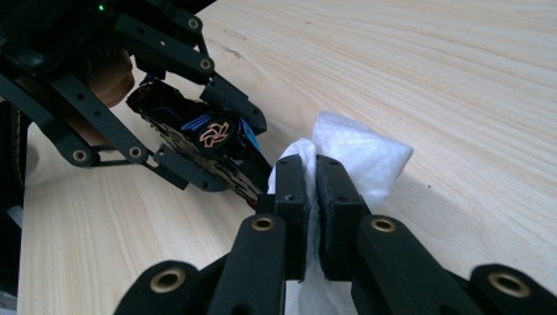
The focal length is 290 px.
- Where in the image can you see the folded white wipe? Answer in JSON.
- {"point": [357, 154]}
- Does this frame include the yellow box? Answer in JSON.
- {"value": false}
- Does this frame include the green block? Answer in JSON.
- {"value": false}
